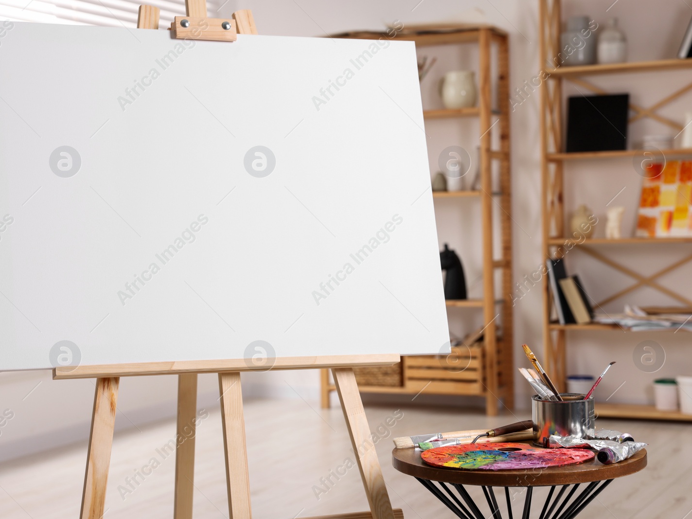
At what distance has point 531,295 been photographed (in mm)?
4193

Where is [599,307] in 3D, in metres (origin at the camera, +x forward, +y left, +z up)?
(4.04, -1.29, -0.24)

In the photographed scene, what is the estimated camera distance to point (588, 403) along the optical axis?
1.49m

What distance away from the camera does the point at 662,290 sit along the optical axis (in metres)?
3.92

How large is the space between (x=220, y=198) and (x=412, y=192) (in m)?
0.44

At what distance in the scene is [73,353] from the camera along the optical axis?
1.54 m

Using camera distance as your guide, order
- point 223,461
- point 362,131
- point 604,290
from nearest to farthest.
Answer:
point 362,131
point 223,461
point 604,290

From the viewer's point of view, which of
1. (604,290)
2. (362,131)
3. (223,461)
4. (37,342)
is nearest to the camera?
(37,342)

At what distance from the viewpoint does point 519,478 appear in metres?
1.28

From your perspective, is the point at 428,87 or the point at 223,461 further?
the point at 428,87

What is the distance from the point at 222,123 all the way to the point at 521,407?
2905mm

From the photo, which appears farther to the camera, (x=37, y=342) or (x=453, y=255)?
(x=453, y=255)

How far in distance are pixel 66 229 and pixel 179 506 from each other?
0.71 meters

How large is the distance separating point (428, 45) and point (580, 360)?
1869mm

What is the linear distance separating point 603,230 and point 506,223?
0.49 m

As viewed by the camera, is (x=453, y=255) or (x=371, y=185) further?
(x=453, y=255)

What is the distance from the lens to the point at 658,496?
2636mm

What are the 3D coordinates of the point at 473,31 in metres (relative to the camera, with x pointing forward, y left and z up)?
(4.01, -0.64, 1.15)

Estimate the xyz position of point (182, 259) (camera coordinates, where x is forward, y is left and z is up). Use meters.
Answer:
(1.65, 0.34, 0.00)

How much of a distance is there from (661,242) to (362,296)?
255 cm

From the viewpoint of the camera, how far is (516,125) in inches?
164

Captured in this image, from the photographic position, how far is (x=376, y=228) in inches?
69.7

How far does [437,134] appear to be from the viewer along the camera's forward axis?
4.36m
